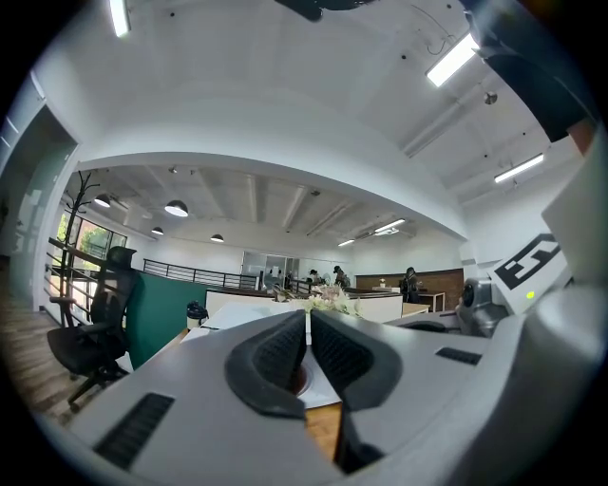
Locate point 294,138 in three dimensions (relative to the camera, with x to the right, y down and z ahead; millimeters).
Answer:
(-119, -1182, 1413)

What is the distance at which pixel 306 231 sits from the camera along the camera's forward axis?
19.173 ft

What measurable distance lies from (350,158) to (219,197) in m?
4.131

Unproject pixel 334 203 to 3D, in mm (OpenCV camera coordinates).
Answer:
(874, -1156, 4145)

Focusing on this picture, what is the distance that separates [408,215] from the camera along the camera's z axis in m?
1.936

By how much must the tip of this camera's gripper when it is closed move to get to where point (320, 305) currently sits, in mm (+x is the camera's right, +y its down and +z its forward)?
(38, 139, 305)

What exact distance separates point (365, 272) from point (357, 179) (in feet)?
16.041

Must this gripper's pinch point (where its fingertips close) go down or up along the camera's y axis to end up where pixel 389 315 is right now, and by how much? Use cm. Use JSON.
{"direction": "down", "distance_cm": 65.9}

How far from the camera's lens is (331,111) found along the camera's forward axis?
5.660ft

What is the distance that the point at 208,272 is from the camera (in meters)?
4.670

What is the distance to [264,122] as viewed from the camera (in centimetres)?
135.4

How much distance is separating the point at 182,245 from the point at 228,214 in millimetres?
2154

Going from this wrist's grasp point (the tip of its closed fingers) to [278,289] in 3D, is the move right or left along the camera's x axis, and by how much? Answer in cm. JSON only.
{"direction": "left", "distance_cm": 8.3}

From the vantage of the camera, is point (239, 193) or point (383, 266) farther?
point (383, 266)

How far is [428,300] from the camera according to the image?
3.472 m

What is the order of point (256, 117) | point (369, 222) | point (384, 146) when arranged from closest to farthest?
point (256, 117) < point (384, 146) < point (369, 222)

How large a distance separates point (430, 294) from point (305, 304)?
15.475 feet

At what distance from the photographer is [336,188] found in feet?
5.031

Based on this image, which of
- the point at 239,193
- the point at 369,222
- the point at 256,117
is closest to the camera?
the point at 256,117

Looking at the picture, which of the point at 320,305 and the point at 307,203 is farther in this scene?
the point at 307,203

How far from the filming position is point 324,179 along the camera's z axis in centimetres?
140.9

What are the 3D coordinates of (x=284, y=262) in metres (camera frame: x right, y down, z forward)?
(-0.793, 0.765, 5.358)

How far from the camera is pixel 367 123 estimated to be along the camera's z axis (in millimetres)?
1900

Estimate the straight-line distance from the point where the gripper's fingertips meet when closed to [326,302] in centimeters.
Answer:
34.7

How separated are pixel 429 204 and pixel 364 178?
1546 millimetres

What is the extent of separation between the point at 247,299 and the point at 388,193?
1.930 meters

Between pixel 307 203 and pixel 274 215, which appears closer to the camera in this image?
pixel 307 203
